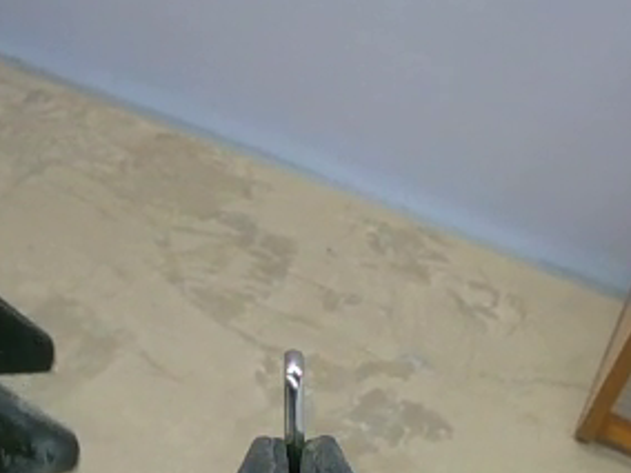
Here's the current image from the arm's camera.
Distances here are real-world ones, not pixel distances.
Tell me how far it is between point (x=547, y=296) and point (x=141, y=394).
Around 30 cm.

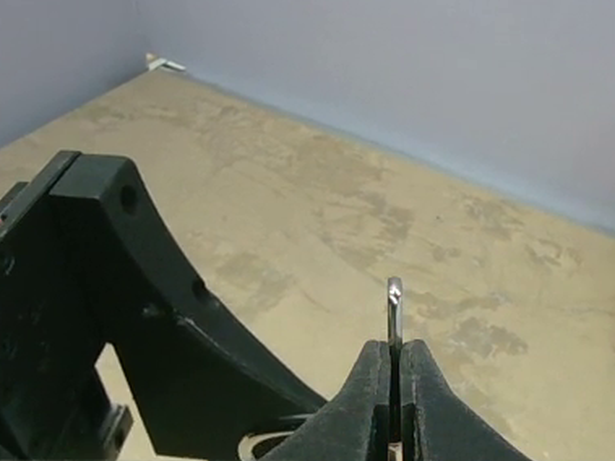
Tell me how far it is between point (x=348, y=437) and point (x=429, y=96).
Around 66 cm.

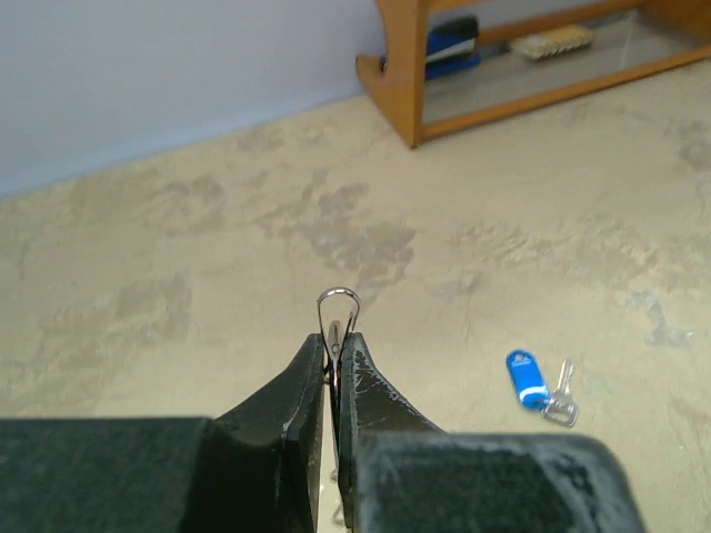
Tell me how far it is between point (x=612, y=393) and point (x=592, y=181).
Around 24 cm.

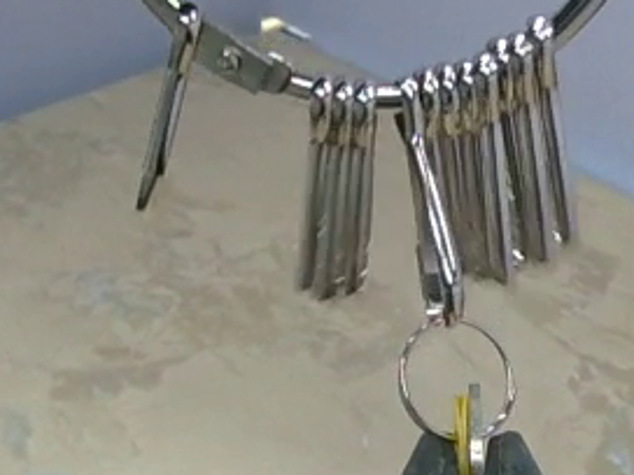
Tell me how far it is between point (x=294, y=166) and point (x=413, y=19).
Around 21 cm.

